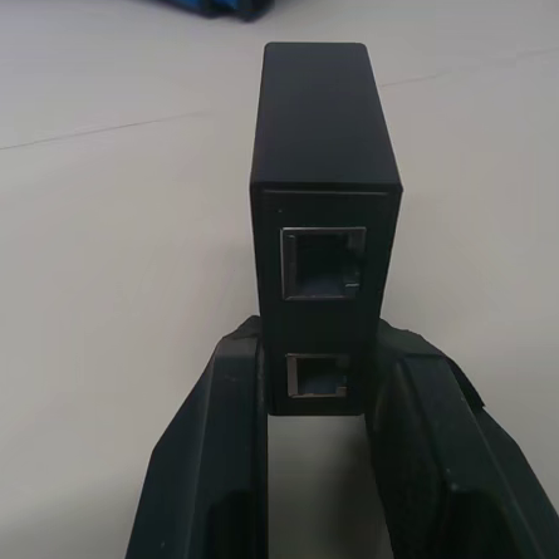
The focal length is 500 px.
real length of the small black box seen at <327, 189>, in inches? 2.9 in
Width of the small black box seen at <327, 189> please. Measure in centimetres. 2.1 cm
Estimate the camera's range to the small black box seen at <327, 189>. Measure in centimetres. 7.0 cm
